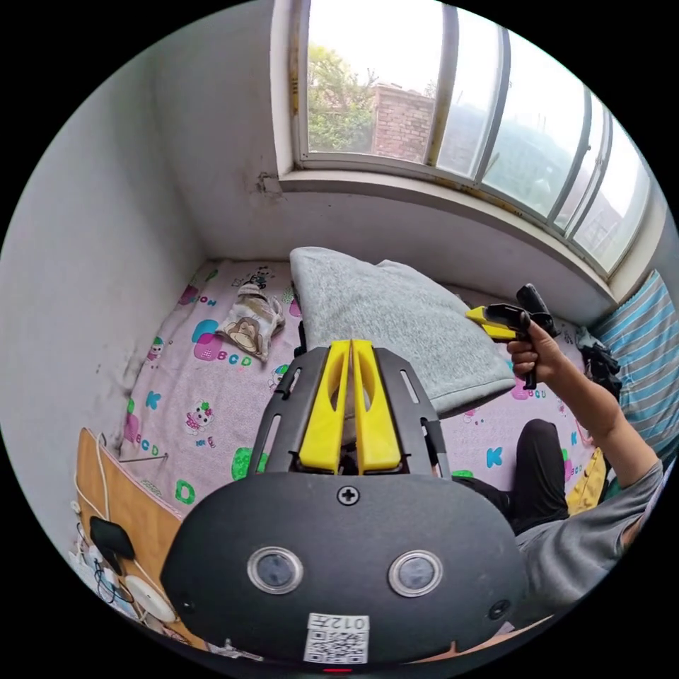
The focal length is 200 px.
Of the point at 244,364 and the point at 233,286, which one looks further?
the point at 233,286

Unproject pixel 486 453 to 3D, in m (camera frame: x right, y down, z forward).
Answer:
(0.571, 0.425, 0.587)

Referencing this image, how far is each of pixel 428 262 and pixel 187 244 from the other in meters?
1.48

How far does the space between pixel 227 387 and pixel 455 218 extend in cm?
128.6

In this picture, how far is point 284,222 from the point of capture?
917 millimetres

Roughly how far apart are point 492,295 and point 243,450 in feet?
5.12

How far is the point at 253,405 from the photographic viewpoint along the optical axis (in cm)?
72.0

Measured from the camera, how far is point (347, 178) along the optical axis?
2.321 feet

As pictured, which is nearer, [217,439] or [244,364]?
[217,439]

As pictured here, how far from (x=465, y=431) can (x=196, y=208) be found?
1.76 metres

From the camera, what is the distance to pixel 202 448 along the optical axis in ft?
2.00

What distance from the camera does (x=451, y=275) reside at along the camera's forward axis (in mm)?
1040

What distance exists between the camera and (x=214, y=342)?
85.1cm

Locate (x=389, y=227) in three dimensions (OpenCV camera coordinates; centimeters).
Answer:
(23.6, -58.1, 87.3)

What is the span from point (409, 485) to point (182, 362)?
1089mm

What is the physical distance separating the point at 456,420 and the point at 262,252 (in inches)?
53.04

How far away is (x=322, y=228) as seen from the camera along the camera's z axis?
931 mm

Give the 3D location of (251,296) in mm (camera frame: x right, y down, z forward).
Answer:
(-462, -245, 943)

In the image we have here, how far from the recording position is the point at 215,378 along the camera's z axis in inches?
30.04

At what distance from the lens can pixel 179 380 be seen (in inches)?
29.18
